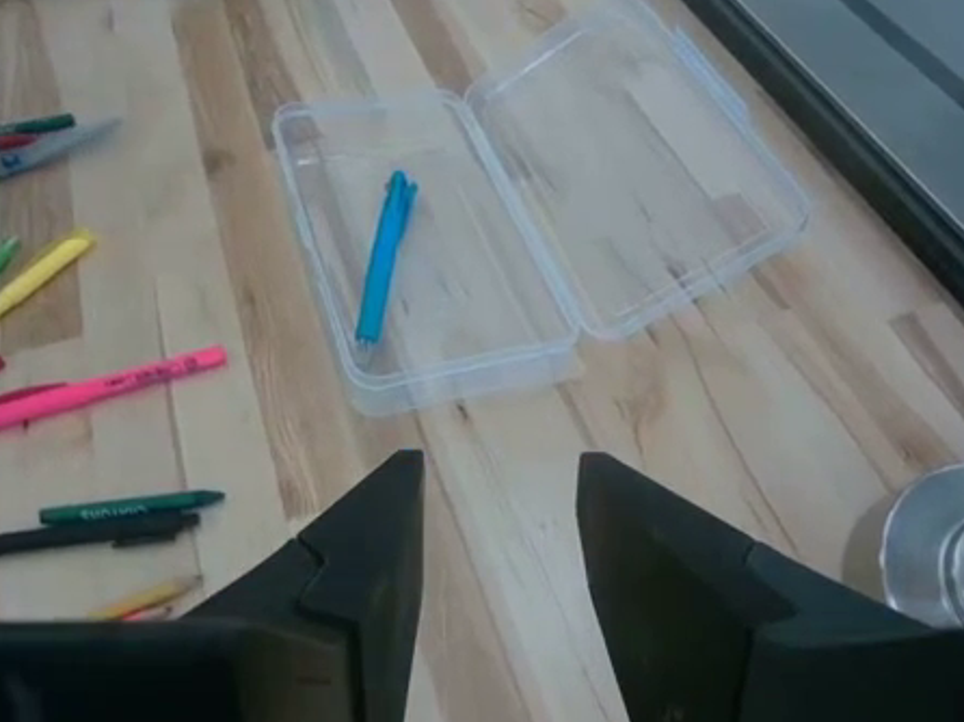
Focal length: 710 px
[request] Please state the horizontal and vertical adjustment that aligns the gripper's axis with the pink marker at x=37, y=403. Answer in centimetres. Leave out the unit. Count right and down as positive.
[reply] -22.3, 9.6
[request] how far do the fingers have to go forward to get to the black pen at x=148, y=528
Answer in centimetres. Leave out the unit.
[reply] 19.1
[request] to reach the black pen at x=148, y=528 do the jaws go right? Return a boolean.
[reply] False
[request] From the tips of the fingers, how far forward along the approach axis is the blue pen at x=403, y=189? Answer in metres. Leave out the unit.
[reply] 0.357
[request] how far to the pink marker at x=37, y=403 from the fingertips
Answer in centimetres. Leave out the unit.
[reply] 34.3
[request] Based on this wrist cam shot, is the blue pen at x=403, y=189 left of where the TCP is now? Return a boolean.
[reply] True
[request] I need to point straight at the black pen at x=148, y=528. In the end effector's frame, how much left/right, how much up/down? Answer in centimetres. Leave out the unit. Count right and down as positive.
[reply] -15.0, 13.9
